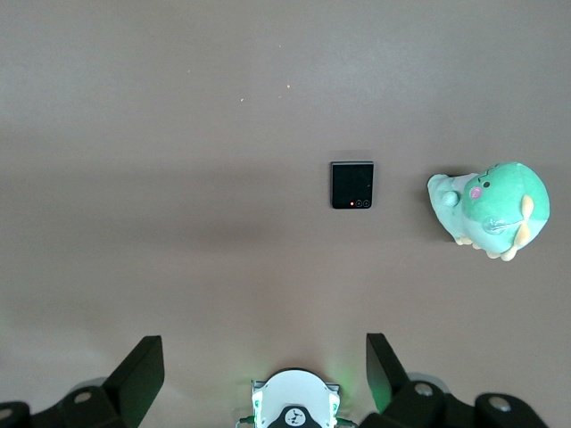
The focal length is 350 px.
How far away from the viewer does the plush toy seen at x=494, y=209 sit, in millimetres? Return JSON.
=> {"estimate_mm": 447}
how wide is the plush toy seen at x=494, y=209, more than 70mm? Return JSON.
=> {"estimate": true}
